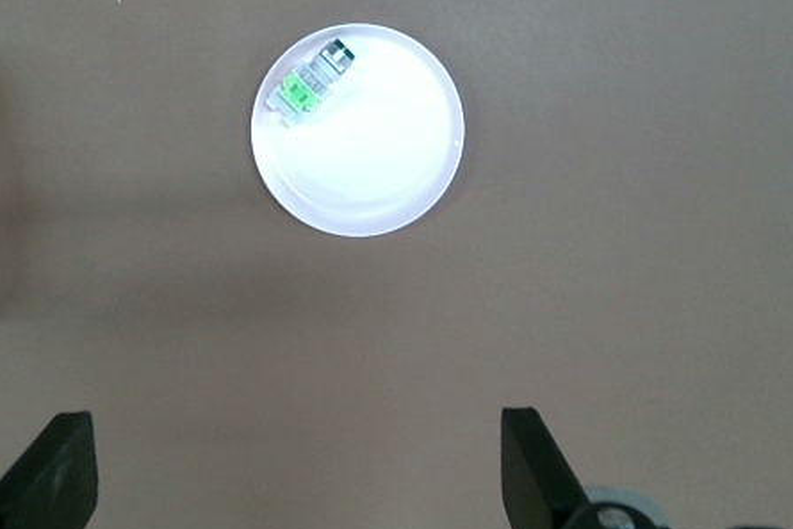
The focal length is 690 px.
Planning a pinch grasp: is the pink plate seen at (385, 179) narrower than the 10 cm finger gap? No.
